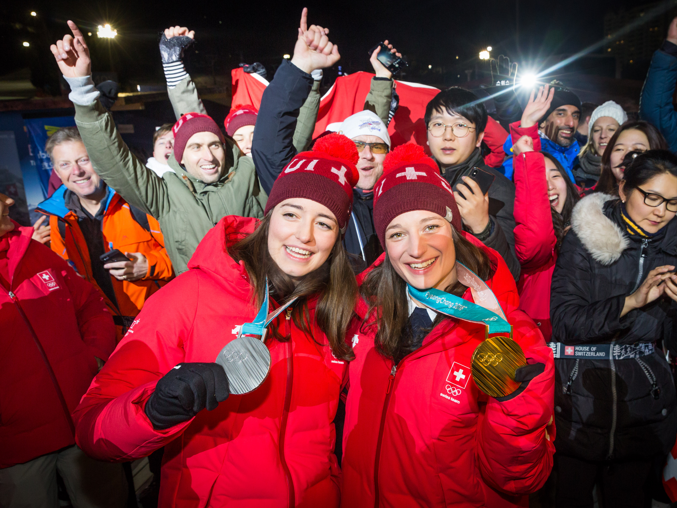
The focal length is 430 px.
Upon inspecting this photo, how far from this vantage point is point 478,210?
2.30 m

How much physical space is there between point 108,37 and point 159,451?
1105 centimetres

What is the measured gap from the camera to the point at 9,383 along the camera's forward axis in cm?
229

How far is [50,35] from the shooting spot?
33.4 ft

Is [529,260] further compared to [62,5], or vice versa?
[62,5]

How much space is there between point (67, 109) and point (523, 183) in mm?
8945

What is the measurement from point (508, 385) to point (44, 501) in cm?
269

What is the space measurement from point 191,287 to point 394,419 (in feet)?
3.07

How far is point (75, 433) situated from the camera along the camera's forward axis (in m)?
2.05

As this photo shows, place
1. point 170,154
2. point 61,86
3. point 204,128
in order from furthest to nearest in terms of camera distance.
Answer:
1. point 61,86
2. point 170,154
3. point 204,128

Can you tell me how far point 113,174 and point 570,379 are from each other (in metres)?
3.00

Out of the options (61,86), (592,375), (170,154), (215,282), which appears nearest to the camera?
(215,282)

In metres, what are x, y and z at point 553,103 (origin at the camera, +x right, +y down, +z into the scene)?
(2.29, -1.60, 4.47)

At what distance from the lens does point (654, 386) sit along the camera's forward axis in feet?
7.13

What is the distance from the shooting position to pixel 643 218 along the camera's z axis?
2.22 meters

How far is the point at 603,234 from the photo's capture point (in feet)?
7.39

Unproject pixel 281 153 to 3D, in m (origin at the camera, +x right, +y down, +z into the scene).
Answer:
(-0.36, -0.64, 2.71)

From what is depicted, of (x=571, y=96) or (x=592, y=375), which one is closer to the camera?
(x=592, y=375)

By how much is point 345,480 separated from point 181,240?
2.04m

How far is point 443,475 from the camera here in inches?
62.0

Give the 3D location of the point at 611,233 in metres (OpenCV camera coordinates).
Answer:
(1.46, -0.11, 2.24)

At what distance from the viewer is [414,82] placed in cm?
579

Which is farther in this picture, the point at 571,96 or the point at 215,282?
the point at 571,96
